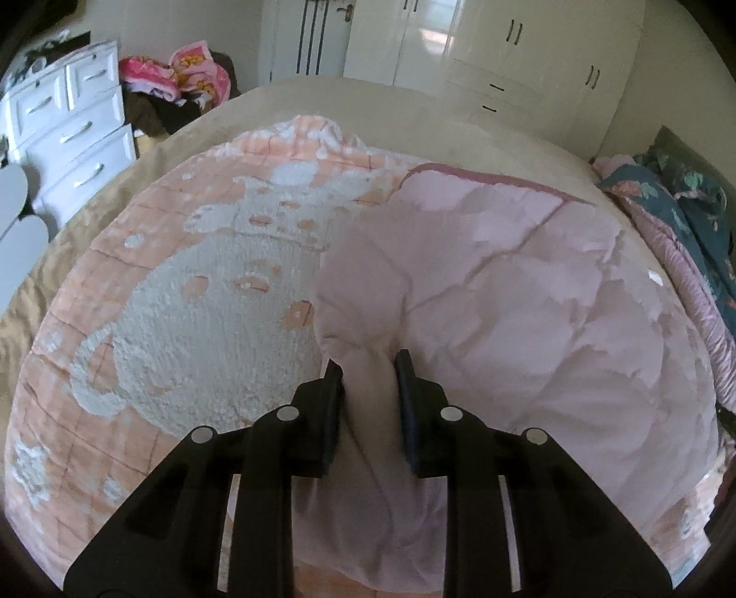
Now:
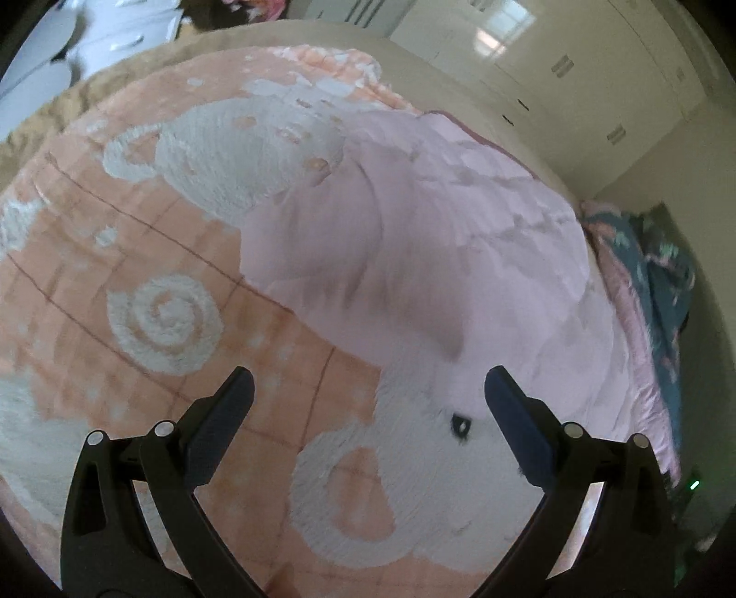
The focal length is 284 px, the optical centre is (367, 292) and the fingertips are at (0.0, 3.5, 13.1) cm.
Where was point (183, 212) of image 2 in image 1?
[168, 451]
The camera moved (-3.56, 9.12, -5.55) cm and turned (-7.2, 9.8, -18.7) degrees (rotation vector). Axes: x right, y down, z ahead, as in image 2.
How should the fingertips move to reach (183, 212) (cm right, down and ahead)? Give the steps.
Same point in image 1: (168, 451)
Lens distortion: too large to triangulate
Depth by eye ≈ 16.0 cm
Right of the camera ≈ -12.7 cm
Down from the camera ≈ -5.6 cm
From the fingertips = (right, down, depth) - fingertips = (-12.7, -5.6, 16.0) - (0.0, 3.5, 13.1) = (-12.7, -9.1, 2.9) cm
Between the fingers? no
